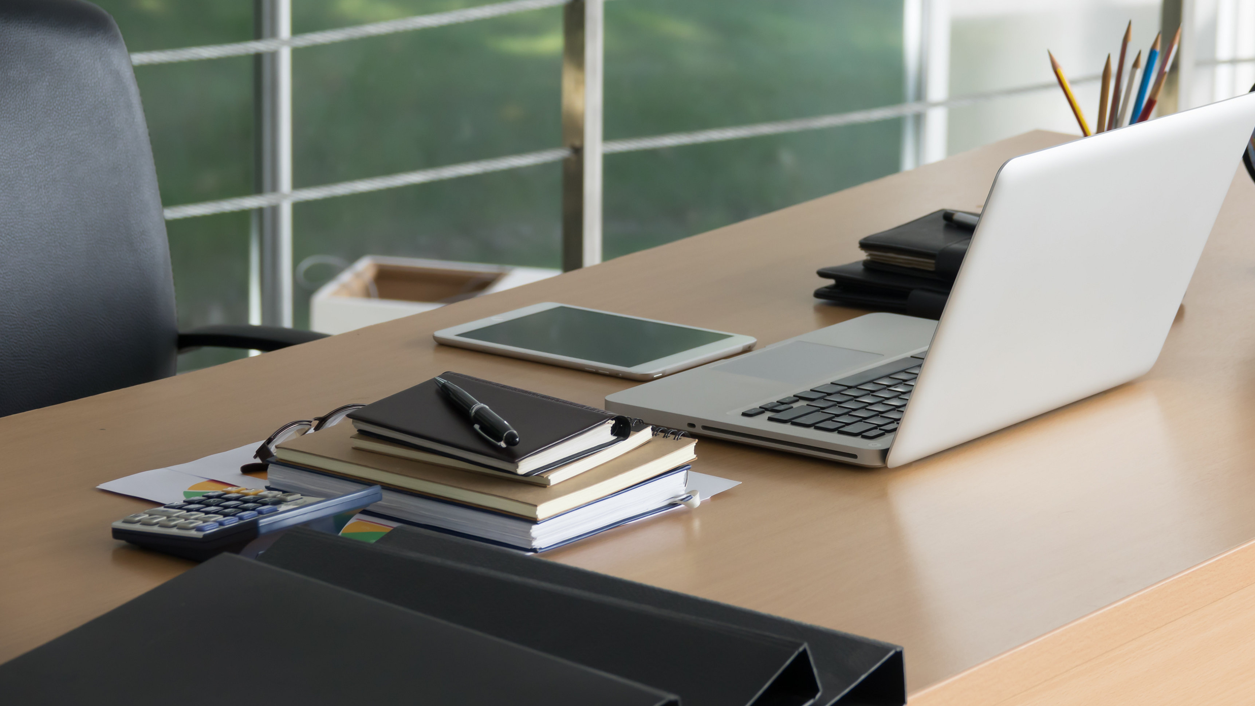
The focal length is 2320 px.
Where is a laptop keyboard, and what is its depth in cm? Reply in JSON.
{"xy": [851, 402], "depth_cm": 162.4}
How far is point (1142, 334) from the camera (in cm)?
167.3
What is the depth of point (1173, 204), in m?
1.615
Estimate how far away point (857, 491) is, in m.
1.501
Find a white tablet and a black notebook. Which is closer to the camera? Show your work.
White tablet: pixel (595, 341), depth ≈ 181.6 cm
Black notebook: pixel (513, 404), depth ≈ 147.8 cm
Compare the depths: 147.8 < 181.6
Answer: black notebook
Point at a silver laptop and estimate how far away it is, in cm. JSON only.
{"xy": [1004, 309], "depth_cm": 150.0}
